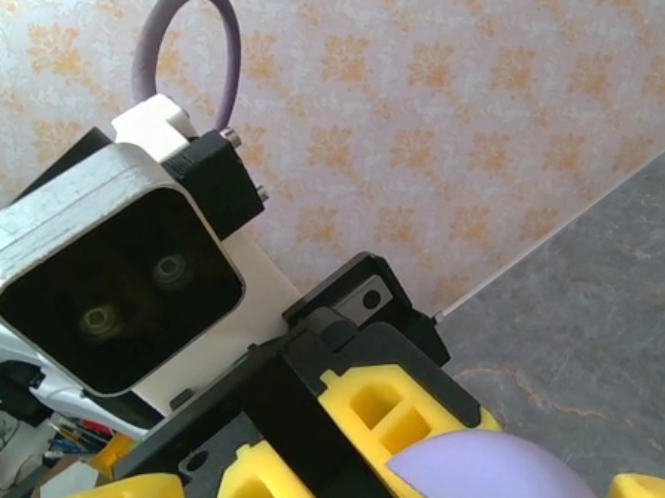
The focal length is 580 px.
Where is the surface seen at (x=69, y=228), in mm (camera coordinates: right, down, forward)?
(-49, -4, 114)

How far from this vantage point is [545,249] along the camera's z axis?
636 millimetres

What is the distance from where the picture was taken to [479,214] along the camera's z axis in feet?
2.34

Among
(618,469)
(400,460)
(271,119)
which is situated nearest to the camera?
(400,460)

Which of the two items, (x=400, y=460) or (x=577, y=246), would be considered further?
(x=577, y=246)

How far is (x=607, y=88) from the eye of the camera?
66.0 centimetres

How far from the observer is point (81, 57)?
1.992 feet

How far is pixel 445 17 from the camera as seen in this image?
616 mm

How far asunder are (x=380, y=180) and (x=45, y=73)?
0.36m

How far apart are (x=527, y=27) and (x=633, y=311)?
33.2 centimetres

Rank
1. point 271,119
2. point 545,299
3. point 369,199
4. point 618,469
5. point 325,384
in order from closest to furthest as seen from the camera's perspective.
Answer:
point 325,384 → point 618,469 → point 545,299 → point 271,119 → point 369,199

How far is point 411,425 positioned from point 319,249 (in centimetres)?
59.0

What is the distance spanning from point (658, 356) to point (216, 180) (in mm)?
425

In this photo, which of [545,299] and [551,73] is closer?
[545,299]

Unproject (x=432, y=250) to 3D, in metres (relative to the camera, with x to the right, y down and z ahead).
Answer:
(0.126, 0.002, 0.727)

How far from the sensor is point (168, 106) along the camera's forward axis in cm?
15.5

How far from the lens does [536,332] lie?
0.55 m

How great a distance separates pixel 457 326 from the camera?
64.3cm

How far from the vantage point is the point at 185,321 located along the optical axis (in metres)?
0.14

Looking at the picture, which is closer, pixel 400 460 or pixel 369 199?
pixel 400 460

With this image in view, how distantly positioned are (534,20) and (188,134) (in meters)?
0.58

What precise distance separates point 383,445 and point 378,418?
0.038 feet

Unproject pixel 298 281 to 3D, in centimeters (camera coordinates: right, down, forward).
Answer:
(-4.1, 4.1, 72.5)
